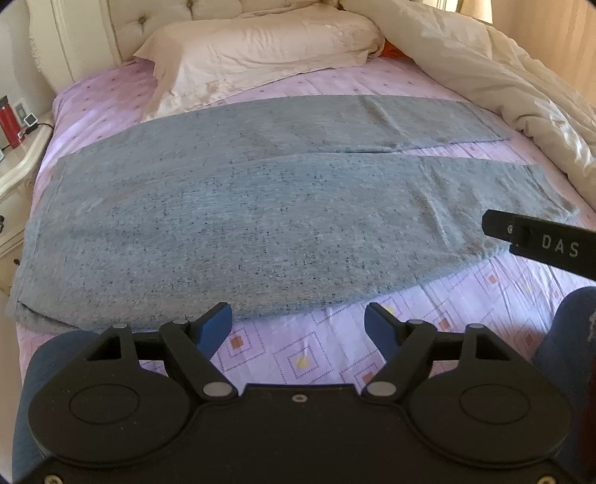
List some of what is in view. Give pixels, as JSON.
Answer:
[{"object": "nightstand", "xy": [15, 164]}]

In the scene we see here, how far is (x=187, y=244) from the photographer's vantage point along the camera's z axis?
26.2 cm

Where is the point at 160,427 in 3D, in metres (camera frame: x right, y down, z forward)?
(-0.030, 0.039, 0.044)

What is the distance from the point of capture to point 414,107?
44.2 cm

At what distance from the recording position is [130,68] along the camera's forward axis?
0.618 metres

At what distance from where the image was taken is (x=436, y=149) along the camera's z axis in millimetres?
372

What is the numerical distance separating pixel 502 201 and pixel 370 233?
212mm

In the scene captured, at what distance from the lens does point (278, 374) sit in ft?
0.654

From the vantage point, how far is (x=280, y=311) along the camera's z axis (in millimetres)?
225

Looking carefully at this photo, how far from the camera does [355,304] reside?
0.232m

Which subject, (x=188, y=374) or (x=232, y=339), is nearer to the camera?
(x=188, y=374)

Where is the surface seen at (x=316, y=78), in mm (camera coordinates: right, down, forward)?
(30, -346, 512)

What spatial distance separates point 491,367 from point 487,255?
0.243 metres

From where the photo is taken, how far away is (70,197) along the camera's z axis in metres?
0.303

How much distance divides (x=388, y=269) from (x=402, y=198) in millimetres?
98

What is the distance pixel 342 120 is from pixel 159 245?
12.29 inches

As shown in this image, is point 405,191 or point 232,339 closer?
point 232,339

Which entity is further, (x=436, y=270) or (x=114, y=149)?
(x=114, y=149)
